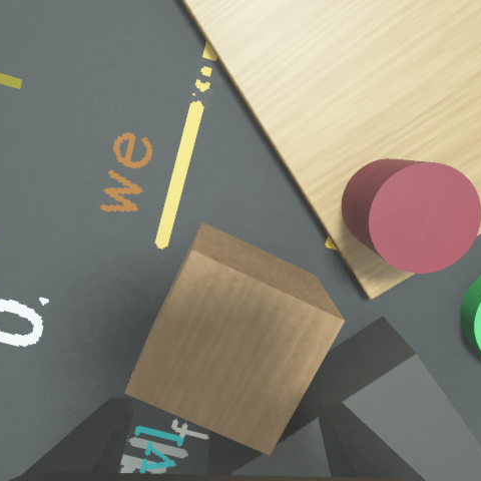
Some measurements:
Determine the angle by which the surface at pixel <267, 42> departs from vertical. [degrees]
90
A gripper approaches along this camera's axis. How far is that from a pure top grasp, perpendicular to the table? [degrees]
12
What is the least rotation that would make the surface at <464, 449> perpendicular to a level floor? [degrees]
90
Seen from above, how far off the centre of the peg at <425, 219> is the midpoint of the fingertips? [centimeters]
7.2
